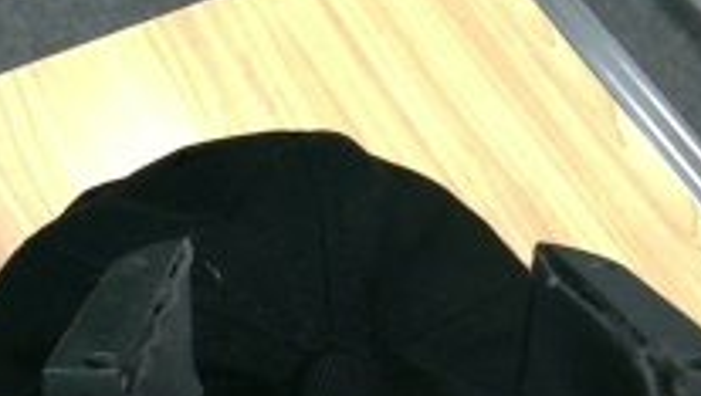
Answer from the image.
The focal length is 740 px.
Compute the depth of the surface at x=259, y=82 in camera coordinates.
Around 465 millimetres.
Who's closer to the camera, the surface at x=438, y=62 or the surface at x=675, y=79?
The surface at x=438, y=62.
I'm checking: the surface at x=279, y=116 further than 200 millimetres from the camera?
Yes.
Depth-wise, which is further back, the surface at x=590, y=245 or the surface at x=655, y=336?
The surface at x=590, y=245.
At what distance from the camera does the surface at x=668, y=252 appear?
Around 459 millimetres.
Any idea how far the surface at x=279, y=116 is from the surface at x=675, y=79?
Around 1074 millimetres.
